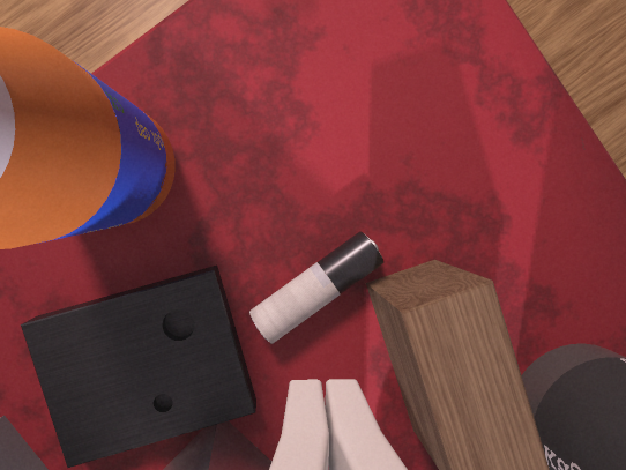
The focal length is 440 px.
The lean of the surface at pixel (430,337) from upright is 90 deg.
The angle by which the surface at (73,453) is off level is 0 deg.
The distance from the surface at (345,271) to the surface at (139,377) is 8 centimeters.
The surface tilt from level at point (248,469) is 90 deg.
